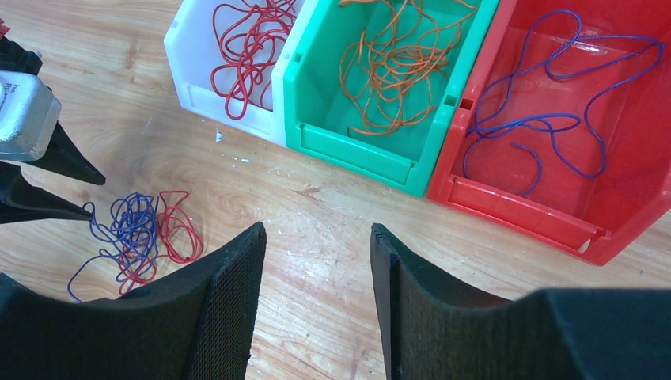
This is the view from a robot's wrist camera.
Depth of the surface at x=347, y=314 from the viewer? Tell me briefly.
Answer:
280 millimeters.
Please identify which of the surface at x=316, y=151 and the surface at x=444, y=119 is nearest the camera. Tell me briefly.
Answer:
The surface at x=444, y=119, it seems.
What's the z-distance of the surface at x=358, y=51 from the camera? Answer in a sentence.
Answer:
It's about 310 millimeters away.
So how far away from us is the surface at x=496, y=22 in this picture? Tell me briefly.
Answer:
Somewhere near 215 millimeters.
